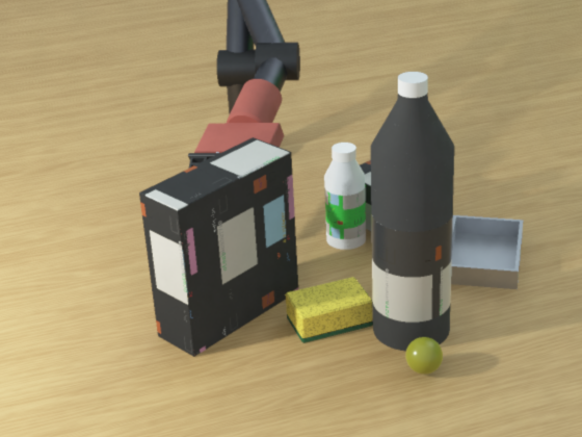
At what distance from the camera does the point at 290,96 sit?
1.881m

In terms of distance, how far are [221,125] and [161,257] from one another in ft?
0.934

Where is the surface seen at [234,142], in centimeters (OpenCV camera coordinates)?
(-7.2, -9.7, 141.7)

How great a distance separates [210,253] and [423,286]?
0.770 feet

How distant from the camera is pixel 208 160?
4.130ft

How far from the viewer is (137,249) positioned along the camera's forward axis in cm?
147.0

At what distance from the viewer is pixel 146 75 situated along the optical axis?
199.1 cm

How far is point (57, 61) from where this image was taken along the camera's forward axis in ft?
6.784

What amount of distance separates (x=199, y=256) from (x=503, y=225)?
0.441 meters

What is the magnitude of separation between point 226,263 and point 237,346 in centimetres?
9.9

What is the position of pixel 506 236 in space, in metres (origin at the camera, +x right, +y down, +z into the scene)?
(0.280, 0.024, 1.446)

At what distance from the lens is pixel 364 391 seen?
119.0 centimetres

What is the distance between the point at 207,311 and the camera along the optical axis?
1.250 meters

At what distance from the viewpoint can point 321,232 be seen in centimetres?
148.4

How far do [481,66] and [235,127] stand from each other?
26.59 inches

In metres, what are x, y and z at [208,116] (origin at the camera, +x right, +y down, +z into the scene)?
(-0.135, -0.167, 1.827)

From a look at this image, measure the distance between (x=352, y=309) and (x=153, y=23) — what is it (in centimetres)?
112.8

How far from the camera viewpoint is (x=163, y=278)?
1.236 meters
